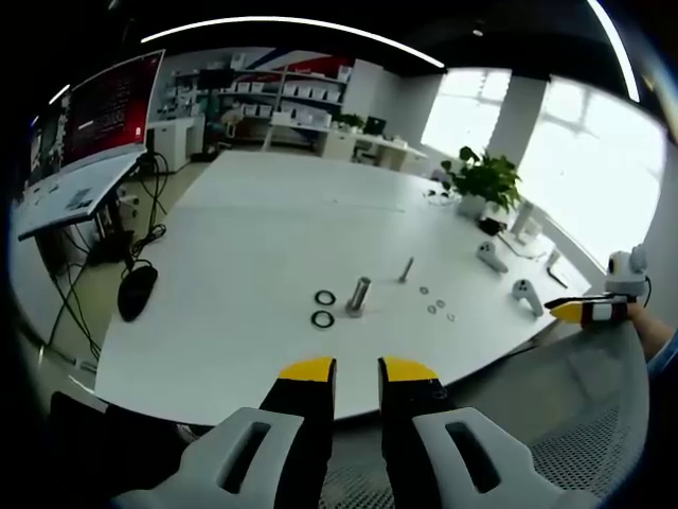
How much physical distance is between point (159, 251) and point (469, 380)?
63.0cm

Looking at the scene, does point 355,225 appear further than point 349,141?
No

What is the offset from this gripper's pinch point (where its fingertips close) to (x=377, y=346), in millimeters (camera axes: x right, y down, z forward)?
(40, 82, 194)

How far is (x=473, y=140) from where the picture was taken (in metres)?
2.968

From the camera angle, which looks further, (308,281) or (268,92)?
(268,92)

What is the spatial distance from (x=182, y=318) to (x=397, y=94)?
677.1 cm

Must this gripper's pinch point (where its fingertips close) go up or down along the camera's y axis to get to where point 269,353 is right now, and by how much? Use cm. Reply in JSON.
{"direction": "down", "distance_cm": 7.6}

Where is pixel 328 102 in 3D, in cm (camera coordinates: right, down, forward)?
(-60.6, -393.7, 470.7)

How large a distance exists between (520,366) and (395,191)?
83.0 centimetres

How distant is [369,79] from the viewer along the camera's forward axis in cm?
454.6

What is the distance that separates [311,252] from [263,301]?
16.3 cm

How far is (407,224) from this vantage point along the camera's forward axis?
0.697 m

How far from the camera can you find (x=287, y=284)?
1.226 ft

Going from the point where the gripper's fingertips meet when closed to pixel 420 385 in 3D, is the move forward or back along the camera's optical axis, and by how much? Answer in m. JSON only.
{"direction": "back", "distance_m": 0.046}

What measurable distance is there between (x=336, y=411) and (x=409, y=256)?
0.405 metres

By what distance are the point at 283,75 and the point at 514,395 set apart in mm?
6268

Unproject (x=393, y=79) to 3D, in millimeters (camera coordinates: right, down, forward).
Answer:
(1112, -4880, 4652)

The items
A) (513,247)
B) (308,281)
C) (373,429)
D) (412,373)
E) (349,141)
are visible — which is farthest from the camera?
(349,141)

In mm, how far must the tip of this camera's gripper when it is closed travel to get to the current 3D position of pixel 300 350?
188

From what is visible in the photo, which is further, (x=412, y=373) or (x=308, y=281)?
(x=308, y=281)

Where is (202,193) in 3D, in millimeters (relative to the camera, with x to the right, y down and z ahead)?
(-455, -195, 553)

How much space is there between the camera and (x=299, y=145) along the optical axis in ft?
16.348

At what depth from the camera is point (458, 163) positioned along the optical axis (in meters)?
3.359

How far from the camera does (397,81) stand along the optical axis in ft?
15.452

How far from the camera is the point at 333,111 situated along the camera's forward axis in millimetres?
4887

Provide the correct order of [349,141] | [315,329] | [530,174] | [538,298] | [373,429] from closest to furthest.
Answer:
[373,429]
[315,329]
[538,298]
[530,174]
[349,141]

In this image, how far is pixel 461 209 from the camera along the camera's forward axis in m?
1.022
